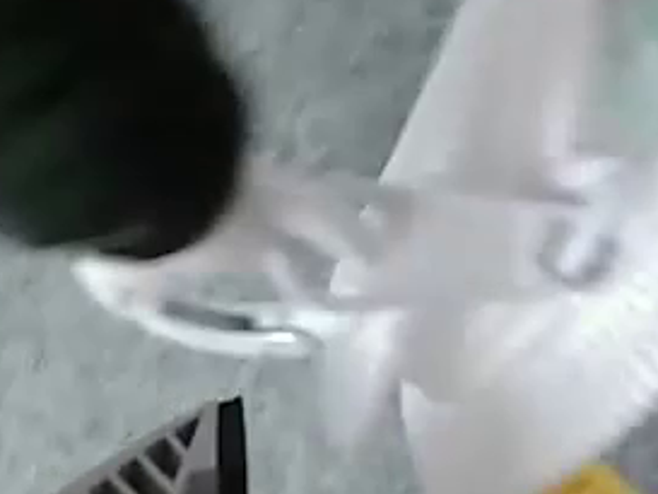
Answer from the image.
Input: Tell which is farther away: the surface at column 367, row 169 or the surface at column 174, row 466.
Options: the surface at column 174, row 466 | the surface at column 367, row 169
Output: the surface at column 367, row 169
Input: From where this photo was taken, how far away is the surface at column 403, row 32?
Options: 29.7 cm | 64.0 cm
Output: 29.7 cm
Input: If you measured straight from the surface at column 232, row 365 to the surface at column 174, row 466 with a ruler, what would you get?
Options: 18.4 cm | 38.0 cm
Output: 18.4 cm
